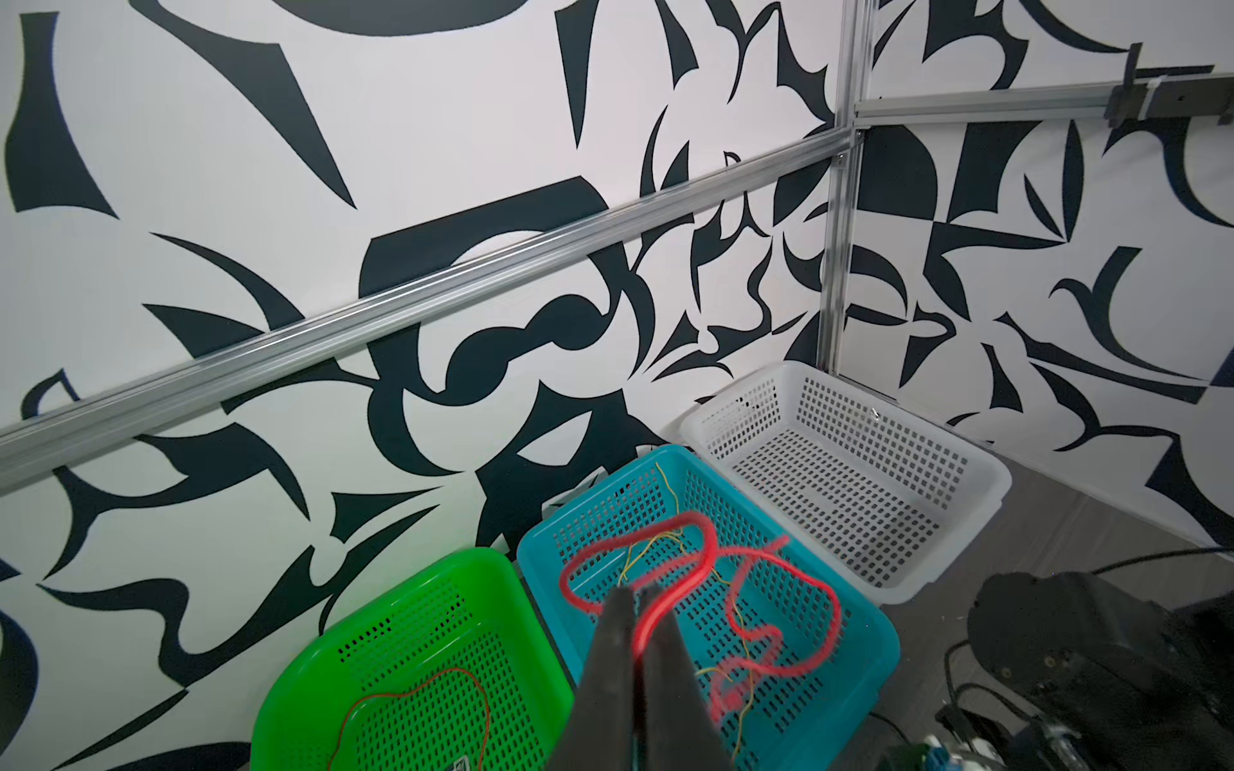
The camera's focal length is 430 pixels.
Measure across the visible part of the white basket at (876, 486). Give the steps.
True size ≈ 35.7 cm
Edge pixels: (749, 376), (960, 552)
Apparent size = sqrt((960 - 749)^2 + (552 - 376)^2) = 275 px
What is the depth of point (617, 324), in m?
0.61
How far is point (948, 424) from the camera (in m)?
0.79
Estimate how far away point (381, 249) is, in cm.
40.6
